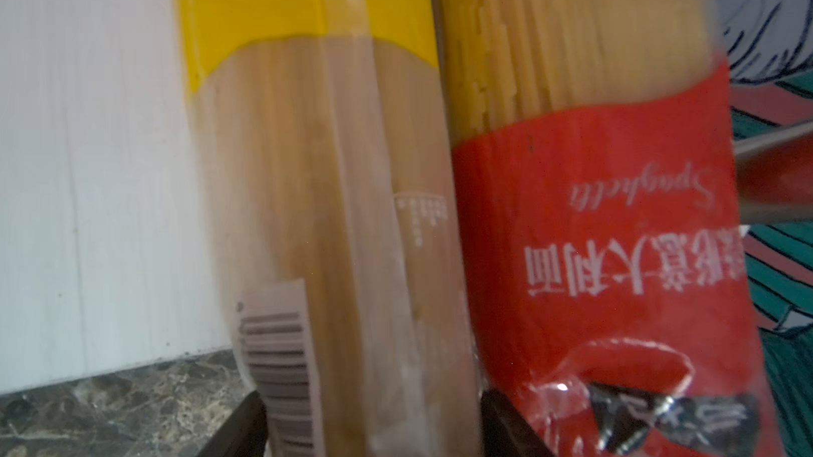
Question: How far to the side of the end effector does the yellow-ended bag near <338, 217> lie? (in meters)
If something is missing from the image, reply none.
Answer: Left: 0.006 m

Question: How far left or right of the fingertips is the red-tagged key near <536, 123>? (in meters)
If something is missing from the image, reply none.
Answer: none

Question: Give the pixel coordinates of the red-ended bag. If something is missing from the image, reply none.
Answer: <599, 217>

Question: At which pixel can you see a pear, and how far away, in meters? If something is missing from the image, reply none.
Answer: none

